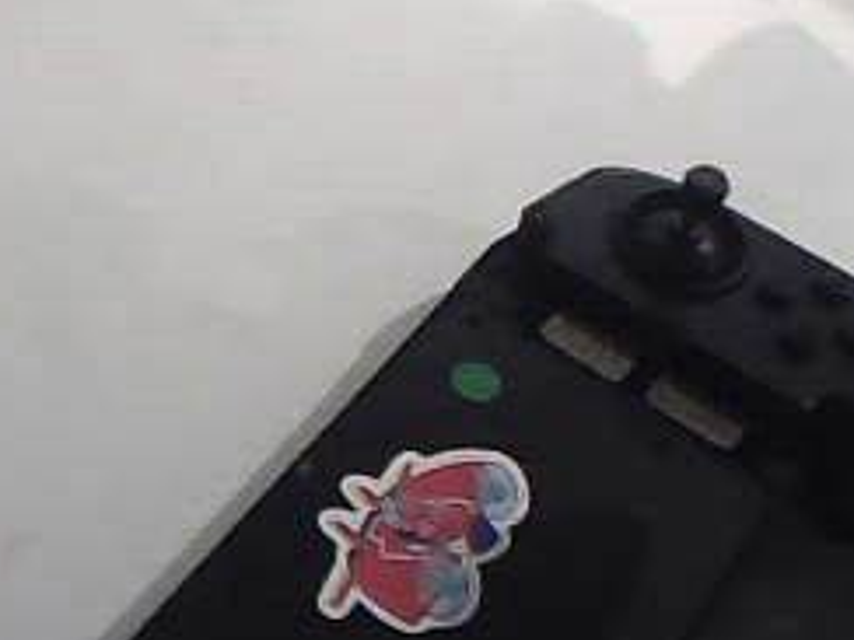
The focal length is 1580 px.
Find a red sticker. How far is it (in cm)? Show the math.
Location: (428, 519)
Edge pixels: (334, 540), (509, 540)
Span in the image = 509 - 334 = 175 px
Actual span ~ 3.4 cm
Distance from the camera = focal length * actual span / span in the image = 1580 * 3.4 / 175 = 30.7 cm
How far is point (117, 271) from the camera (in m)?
0.364
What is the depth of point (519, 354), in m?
0.334
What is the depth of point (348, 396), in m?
0.353
